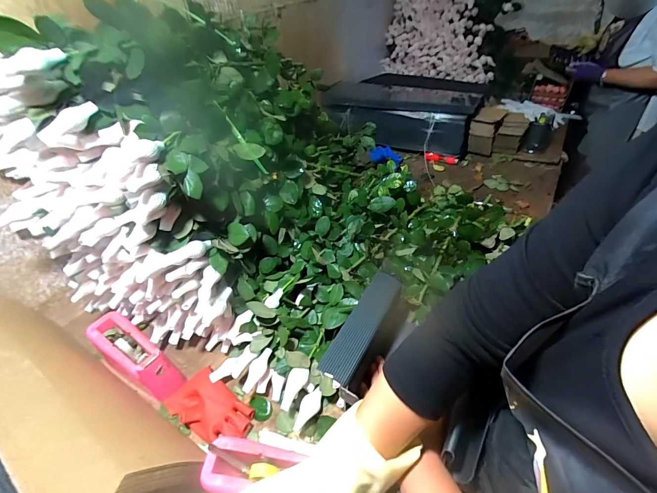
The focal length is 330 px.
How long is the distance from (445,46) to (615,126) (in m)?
0.85

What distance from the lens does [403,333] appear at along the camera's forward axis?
62.3 cm

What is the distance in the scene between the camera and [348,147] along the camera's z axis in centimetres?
100.6

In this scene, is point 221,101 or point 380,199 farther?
point 380,199

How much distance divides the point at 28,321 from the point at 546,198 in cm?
139.6

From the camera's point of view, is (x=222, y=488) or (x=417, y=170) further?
(x=417, y=170)

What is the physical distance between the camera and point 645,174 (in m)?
0.21

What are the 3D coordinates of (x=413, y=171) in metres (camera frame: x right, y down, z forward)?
(0.324, -0.284, 1.251)

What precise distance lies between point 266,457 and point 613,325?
0.46 metres

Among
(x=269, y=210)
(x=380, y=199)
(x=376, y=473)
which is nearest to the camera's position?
(x=376, y=473)

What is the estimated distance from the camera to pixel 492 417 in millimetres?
409

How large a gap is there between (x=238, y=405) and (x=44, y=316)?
1.665 ft

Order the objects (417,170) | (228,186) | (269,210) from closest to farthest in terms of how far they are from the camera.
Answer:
(228,186) < (269,210) < (417,170)

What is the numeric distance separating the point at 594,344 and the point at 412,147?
1.16 m

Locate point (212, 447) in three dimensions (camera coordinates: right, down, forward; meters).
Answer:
(-0.167, 0.288, 0.474)

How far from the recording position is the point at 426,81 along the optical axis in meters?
1.48

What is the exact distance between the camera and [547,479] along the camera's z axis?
0.736ft

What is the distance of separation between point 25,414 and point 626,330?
63.6cm

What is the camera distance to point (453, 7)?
1648mm

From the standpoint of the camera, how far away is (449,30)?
1.64m

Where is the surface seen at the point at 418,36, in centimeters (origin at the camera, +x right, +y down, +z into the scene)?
(46.9, -109.7, 172.2)

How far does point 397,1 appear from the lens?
181.2 cm

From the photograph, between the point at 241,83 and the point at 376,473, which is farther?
the point at 241,83
